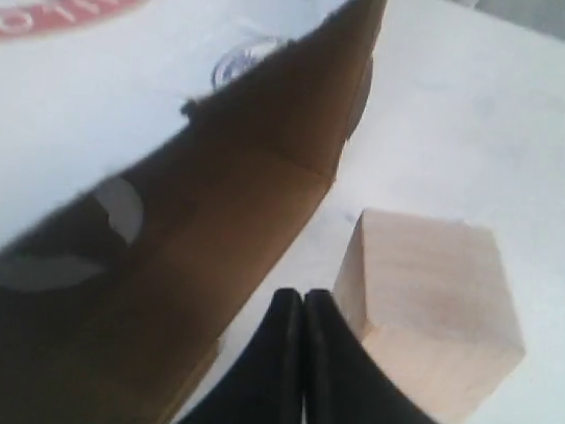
Please report the distance between the lens and point x=474, y=320. Reply in plain English.
Seen from the camera, point x=474, y=320 lies at a depth of 7.6in.
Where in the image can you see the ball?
This image doesn't seem to have a ball in it.
Point x=549, y=58 vs point x=94, y=23, which is nearer the lens? Reply in plain English.
Between point x=549, y=58 and point x=94, y=23, the one closer to the camera is point x=94, y=23.
closer to camera: point x=207, y=159 or the cube at pixel x=427, y=312? Reply in plain English.
Between point x=207, y=159 and the cube at pixel x=427, y=312, the one closer to the camera is the cube at pixel x=427, y=312.
